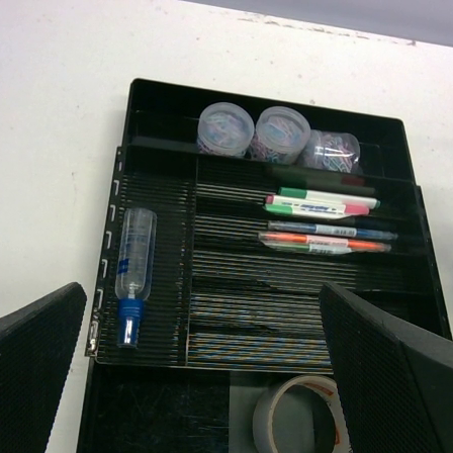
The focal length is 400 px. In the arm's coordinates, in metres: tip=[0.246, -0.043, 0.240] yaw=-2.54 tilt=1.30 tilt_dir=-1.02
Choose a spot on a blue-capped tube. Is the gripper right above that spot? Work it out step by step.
Blue-capped tube: pixel (132, 271)
Spot straight below the gripper: (164, 384)
Gap right in the image ≈ -0.035 m
Gap up in the image ≈ 0.094 m
Image right, in the arm's axes = (cos(yaw), sin(yaw)) = (cos(-2.54), sin(-2.54)) = (-0.824, -0.566)
Image up, in the arm's axes = (-sin(yaw), cos(yaw)) = (0.566, -0.824)
Move = gap right · image right + gap up · image up = -0.035 · (-0.824, -0.566) + 0.094 · (0.566, -0.824) = (0.082, -0.058) m
New position = tip + move = (0.246, -0.043) + (0.082, -0.058) = (0.328, -0.101) m
Distance to move = √(0.082² + (-0.058)²) = 0.100 m
Lined up (within 0.02 m)? 0.100 ≥ 0.02, so no
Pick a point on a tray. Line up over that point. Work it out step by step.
Tray: pixel (154, 106)
Spot straight below the gripper: (164, 384)
Gap right in the image ≈ -0.030 m
Gap up in the image ≈ 0.302 m
Image right, in the arm's axes = (cos(yaw), sin(yaw)) = (cos(-2.54), sin(-2.54)) = (-0.824, -0.566)
Image up, in the arm's axes = (-sin(yaw), cos(yaw)) = (0.566, -0.824)
Move = gap right · image right + gap up · image up = -0.030 · (-0.824, -0.566) + 0.302 · (0.566, -0.824) = (0.196, -0.232) m
New position = tip + move = (0.246, -0.043) + (0.196, -0.232) = (0.442, -0.275) m
Distance to move = √(0.196² + (-0.232)²) = 0.304 m
Lined up to begin with (within 0.02 m)? 0.304 ≥ 0.02, so no
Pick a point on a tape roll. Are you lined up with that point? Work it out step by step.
Tape roll: pixel (303, 430)
Spot straight below the gripper: (164, 384)
Gap right in the image ≈ 0.129 m
Gap up in the image ≈ -0.038 m
Image right, in the arm's axes = (cos(yaw), sin(yaw)) = (cos(-2.54), sin(-2.54)) = (-0.824, -0.566)
Image up, in the arm's axes = (-sin(yaw), cos(yaw)) = (0.566, -0.824)
Move = gap right · image right + gap up · image up = 0.129 · (-0.824, -0.566) + (-0.038) · (0.566, -0.824) = (-0.128, -0.042) m
New position = tip + move = (0.246, -0.043) + (-0.128, -0.042) = (0.118, -0.085) m
Distance to move = √((-0.128)² + (-0.042)²) = 0.135 m
Lined up (within 0.02 m)? 0.135 ≥ 0.02, so no
